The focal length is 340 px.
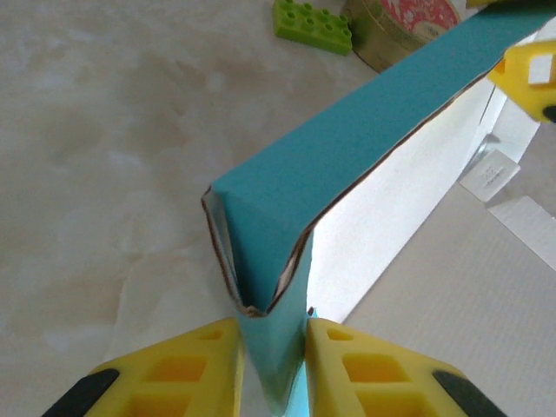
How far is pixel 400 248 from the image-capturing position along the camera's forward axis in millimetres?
214

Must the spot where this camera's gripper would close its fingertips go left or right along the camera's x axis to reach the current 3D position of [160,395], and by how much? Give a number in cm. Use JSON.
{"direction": "left", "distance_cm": 2.0}

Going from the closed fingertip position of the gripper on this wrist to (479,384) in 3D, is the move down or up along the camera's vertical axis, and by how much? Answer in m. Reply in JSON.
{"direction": "down", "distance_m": 0.066}

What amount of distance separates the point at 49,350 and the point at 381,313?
0.534 ft

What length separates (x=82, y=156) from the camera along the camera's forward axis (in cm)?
16.7

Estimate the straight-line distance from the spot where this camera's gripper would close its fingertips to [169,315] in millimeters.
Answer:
78

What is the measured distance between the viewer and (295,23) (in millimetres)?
255

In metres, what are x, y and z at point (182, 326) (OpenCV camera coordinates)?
(-0.040, 0.052, 0.154)

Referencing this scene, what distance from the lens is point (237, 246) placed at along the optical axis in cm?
6.9

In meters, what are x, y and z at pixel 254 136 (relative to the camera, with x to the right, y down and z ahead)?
(-0.011, -0.046, 0.210)

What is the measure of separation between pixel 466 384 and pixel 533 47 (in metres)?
0.112

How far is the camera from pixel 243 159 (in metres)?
0.201

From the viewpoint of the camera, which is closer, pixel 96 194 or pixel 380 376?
pixel 380 376

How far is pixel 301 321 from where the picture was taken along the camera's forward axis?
0.079m

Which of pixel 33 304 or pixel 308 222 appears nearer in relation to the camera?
pixel 308 222

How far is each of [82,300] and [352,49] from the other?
0.873 feet

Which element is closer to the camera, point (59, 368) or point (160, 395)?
point (160, 395)

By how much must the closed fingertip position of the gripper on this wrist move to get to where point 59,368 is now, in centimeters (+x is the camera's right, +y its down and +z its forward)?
(-8.4, 2.7, 3.8)

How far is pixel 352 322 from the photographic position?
185mm

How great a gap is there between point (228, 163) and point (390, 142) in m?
0.134

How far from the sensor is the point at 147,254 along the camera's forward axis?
161 mm

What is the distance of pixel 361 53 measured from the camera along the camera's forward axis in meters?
0.279

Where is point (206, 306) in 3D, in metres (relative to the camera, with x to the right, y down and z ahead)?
(-0.031, 0.045, 0.162)

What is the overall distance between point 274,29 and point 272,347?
0.247 m

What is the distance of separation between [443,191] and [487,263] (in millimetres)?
57

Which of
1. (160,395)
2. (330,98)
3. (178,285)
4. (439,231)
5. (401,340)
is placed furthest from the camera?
(330,98)

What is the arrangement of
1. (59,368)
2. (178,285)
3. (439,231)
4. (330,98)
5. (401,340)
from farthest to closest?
(330,98), (439,231), (401,340), (178,285), (59,368)
